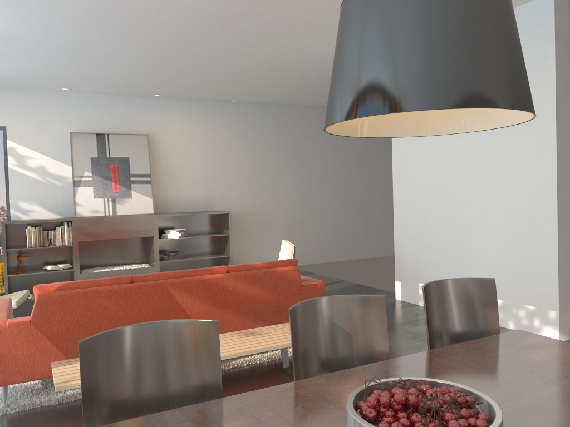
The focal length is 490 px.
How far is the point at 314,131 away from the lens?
9922mm

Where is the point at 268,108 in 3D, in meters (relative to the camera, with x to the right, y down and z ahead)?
(-0.32, -1.92, 9.44)

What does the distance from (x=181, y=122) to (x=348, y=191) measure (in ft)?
12.3

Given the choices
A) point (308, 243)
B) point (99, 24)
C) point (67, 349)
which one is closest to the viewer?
point (67, 349)

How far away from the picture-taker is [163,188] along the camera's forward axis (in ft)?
28.0

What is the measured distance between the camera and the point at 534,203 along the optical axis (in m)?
4.65

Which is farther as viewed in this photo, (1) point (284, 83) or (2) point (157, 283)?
(1) point (284, 83)

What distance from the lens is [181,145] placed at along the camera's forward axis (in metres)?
8.67

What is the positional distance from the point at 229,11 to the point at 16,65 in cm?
328

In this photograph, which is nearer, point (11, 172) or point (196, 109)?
point (11, 172)

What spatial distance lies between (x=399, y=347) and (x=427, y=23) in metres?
3.80

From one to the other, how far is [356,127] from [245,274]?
2.56 metres

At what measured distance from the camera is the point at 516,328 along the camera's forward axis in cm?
488

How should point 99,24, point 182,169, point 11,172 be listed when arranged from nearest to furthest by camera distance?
point 99,24 → point 11,172 → point 182,169

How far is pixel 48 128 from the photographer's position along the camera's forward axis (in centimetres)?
770

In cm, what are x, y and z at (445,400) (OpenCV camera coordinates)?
(46, 54, 141)

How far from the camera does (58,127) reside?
7.76 meters

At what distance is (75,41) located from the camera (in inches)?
210

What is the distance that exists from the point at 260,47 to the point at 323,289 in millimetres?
3020

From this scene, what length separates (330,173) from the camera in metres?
10.1

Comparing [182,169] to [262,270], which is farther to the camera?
[182,169]

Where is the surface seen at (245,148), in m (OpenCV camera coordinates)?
(-0.74, -1.13, 9.23)

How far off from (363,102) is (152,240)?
23.0 ft
